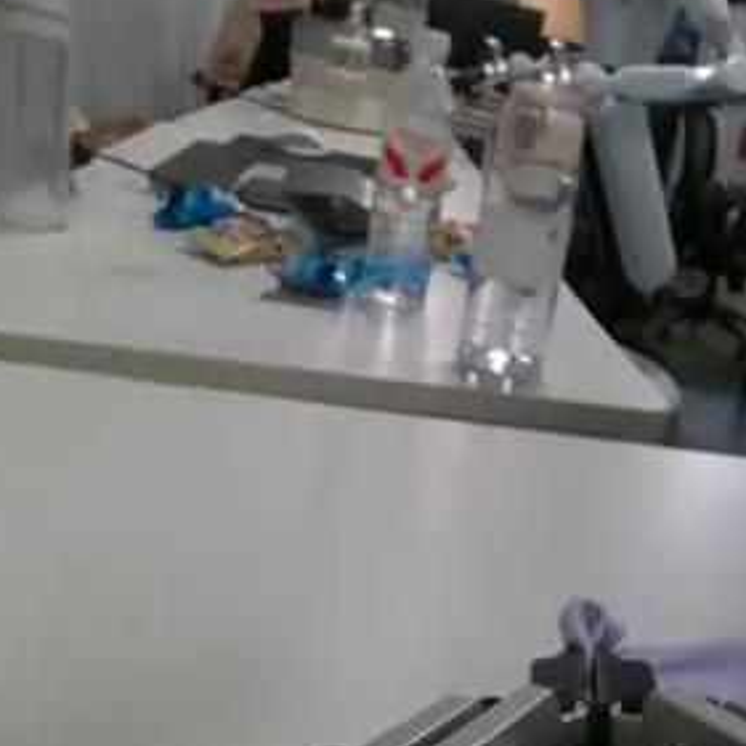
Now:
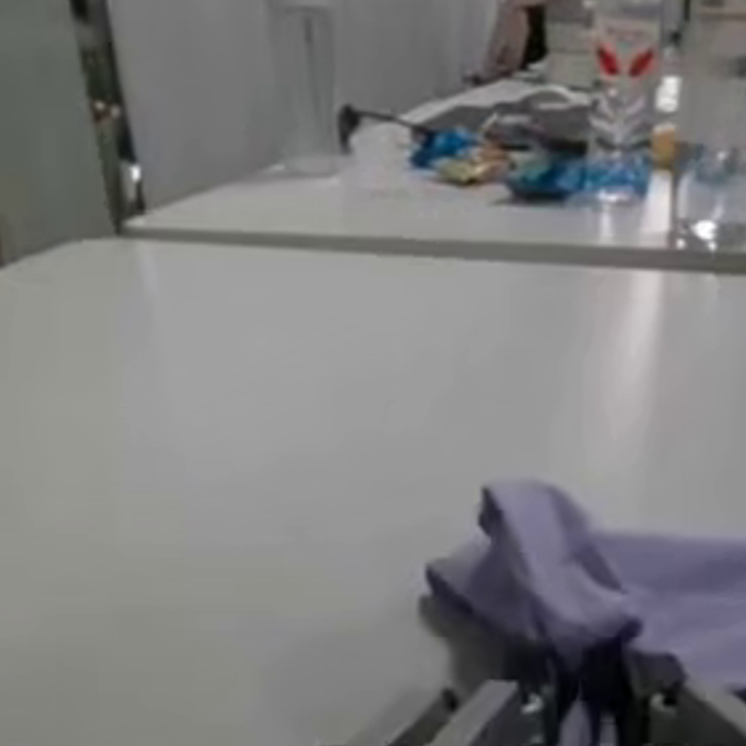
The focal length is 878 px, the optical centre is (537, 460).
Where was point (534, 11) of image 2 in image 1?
[271, 22]
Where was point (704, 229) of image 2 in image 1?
[498, 361]
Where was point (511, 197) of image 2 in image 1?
[279, 290]
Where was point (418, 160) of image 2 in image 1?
[162, 220]
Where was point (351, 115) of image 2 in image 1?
[81, 154]
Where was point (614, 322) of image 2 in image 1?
[428, 502]
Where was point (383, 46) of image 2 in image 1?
[93, 29]
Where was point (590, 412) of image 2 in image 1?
[428, 653]
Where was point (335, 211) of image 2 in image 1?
[69, 293]
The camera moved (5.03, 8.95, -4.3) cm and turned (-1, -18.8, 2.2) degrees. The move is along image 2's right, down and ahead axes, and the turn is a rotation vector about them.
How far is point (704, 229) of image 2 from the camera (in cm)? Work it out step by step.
Match in image 1: (498, 361)
Lens distortion: small
Without the rotation = (498, 361) rotated by (1, 18.8, -2.2) degrees = (789, 337)
Shift in y = 337 - 229 = 108 px
Pixels from centre = 337 - 460 = -123 px
Depth = (focal length * move down - pixels from centre * move ahead) / shift = (878 * 8.95 - (-123) * (-4.3)) / 108 = (7858.1 - 528.9) / 108 = 7329.2 / 108 = 67.9 cm
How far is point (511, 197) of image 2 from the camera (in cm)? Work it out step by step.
Match in image 1: (279, 290)
Lens distortion: small
Without the rotation = (279, 290) rotated by (1, 18.8, -2.2) degrees = (567, 285)
Shift in y = 285 - 197 = 88 px
Pixels from centre = 285 - 460 = -175 px
Depth = (focal length * move down - pixels from centre * move ahead) / shift = (878 * 8.95 - (-175) * (-4.3)) / 88 = (7858.1 - 752.5) / 88 = 7105.6 / 88 = 80.7 cm
